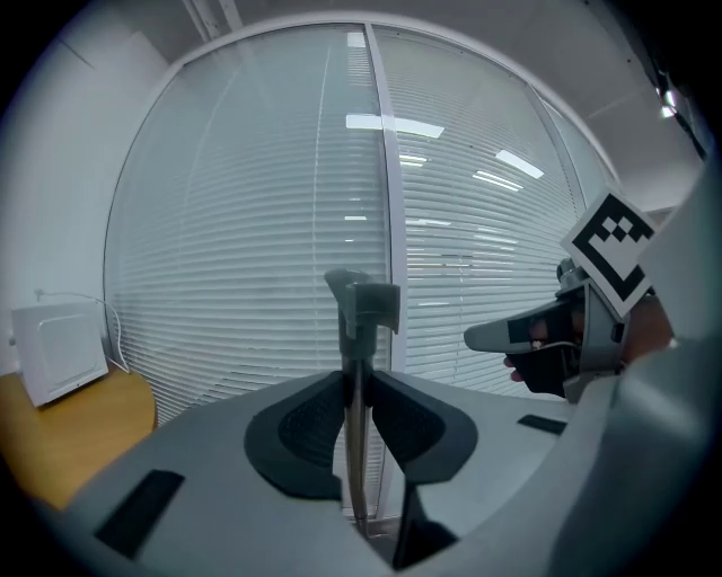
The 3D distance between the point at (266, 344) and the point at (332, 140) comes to 0.489m.
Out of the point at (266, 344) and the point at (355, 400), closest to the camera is the point at (355, 400).
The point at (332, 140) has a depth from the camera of 0.324m.
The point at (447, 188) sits 0.347m from the camera.
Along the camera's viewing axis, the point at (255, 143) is 0.308m out.
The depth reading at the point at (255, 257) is 0.321m.
